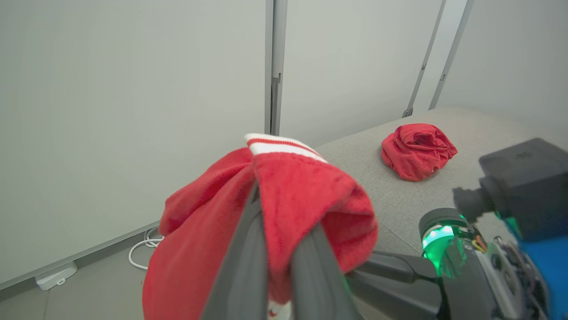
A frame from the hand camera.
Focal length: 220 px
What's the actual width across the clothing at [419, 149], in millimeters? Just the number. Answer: 136
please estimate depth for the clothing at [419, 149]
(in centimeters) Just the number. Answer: 45.4
